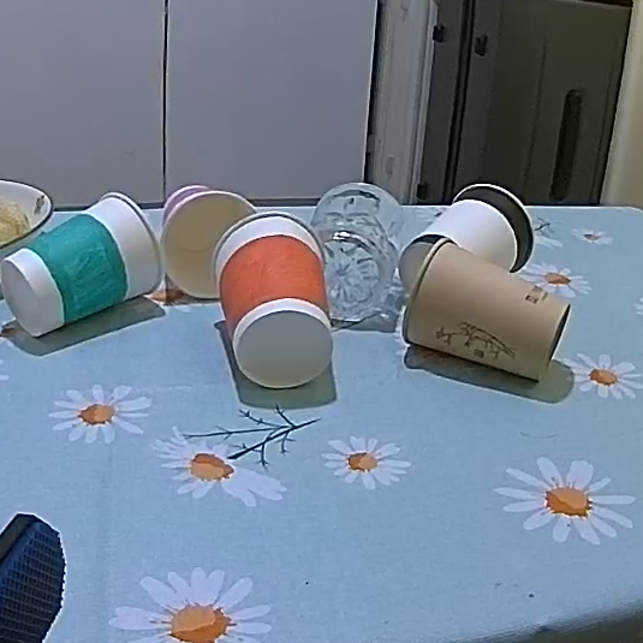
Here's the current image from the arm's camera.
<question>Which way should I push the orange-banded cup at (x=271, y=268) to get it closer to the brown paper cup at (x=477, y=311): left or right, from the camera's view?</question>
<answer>Right.</answer>
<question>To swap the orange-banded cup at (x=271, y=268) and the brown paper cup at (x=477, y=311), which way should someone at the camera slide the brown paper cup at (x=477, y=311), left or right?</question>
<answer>Left.</answer>
